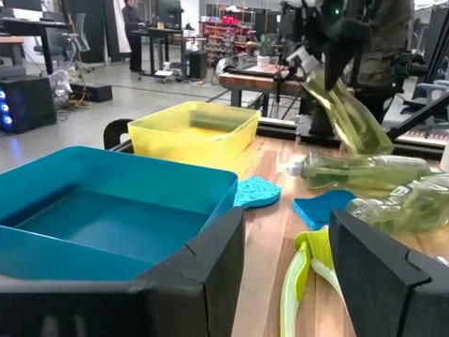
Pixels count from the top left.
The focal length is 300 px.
How should the TCP move, along its own three axes, to reach the lime-green brush @ (302, 267)? [cm] A rough figure will do. Spell it out.
Right by three centimetres / down by fourteen centimetres / forward by sixteen centimetres.
